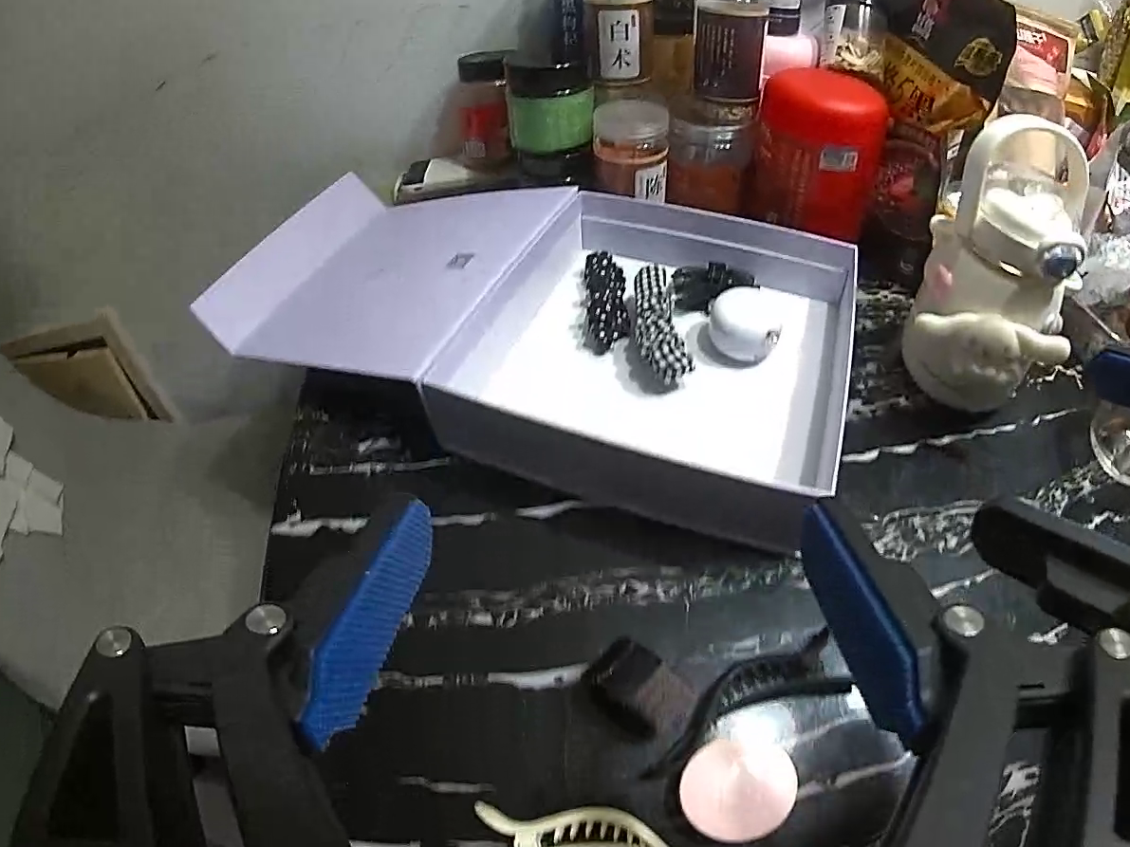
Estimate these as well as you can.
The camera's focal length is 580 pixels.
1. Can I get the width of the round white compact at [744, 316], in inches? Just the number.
1.9
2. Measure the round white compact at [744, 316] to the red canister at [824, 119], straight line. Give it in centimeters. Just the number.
15.7
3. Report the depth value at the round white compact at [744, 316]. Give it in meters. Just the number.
0.374
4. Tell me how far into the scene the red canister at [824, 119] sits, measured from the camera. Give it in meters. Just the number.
0.378
